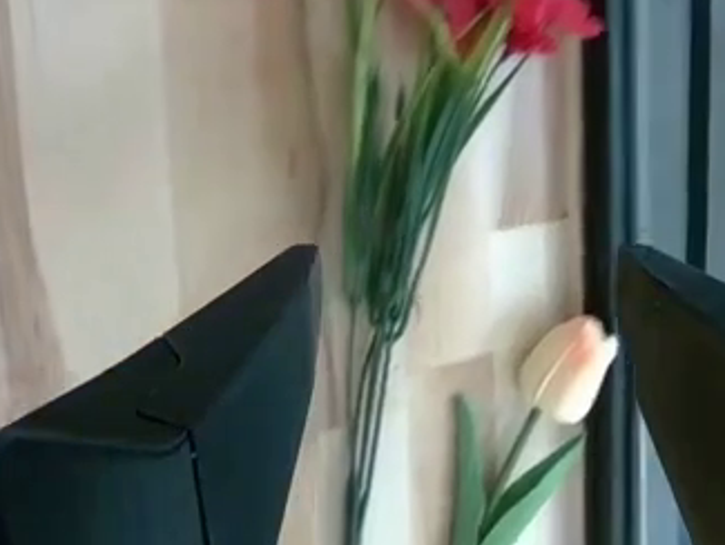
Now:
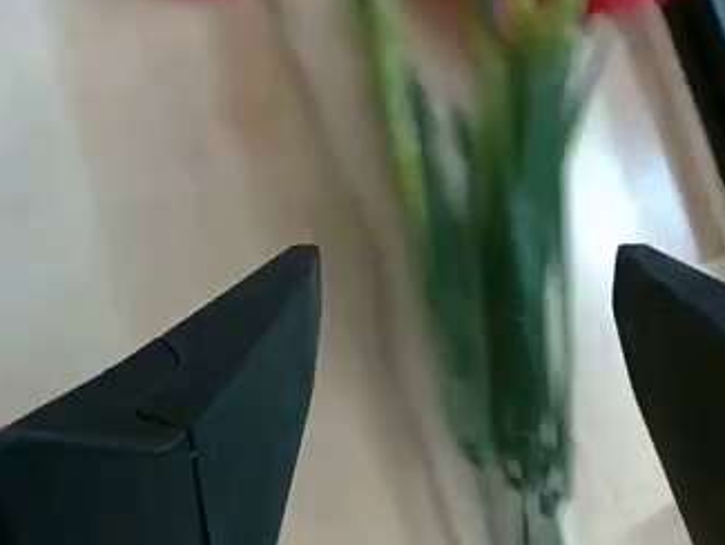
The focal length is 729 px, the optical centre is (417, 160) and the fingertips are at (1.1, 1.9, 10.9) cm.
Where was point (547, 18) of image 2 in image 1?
[464, 65]
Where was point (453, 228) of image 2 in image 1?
[375, 169]
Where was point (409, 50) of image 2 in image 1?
[380, 47]
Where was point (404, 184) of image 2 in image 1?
[352, 137]
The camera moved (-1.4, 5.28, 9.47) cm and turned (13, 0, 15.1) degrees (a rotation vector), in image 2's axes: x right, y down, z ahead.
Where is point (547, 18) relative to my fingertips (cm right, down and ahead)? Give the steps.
Match in image 1: (464, 65)
Lens distortion: small
With the camera's turn undone = (464, 65) rotated by (-13, 0, -15.1) degrees = (459, 220)
Disparity in y = 220 - 18 = 202 px
Pixels from centre = 220 - 160 = 60 px
Depth = (focal length * move down - pixels from centre * move ahead) / disparity = (729 * 5.28 - 60 * 9.47) / 202 = (3849.12 - 568.2) / 202 = 3280.92 / 202 = 16.2 cm
Right of the camera = (x - centre x) * depth / focal length = (547 - 417) * 16.2 / 729 = 2.9 cm
Down from the camera = (y - centre y) * depth / focal length = (18 - 160) * 16.2 / 729 = -3.2 cm
Offset = (right, down, depth) - fingertips = (2.9, -3.2, 16.2) - (1.1, 1.9, 10.9) = (1.8, -5.1, 5.3) cm
Is that point where the fingertips would close? no
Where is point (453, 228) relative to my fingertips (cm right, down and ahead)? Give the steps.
Match in image 1: (375, 169)
Lens distortion: small
With the camera's turn undone = (375, 169) rotated by (-13, 0, -15.1) degrees = (400, 347)
Disparity in y = 347 - 228 = 119 px
Pixels from centre = 347 - 160 = 187 px
Depth = (focal length * move down - pixels from centre * move ahead) / disparity = (729 * 5.28 - 187 * 9.47) / 119 = (3849.12 - 1770.89) / 119 = 2078.23 / 119 = 17.5 cm
Right of the camera = (x - centre x) * depth / focal length = (453 - 417) * 17.5 / 729 = 0.9 cm
Down from the camera = (y - centre y) * depth / focal length = (228 - 160) * 17.5 / 729 = 1.6 cm
Offset = (right, down, depth) - fingertips = (0.9, 1.6, 17.5) - (1.1, 1.9, 10.9) = (-0.2, -0.3, 6.6) cm
Is that point where the fingertips would close? no
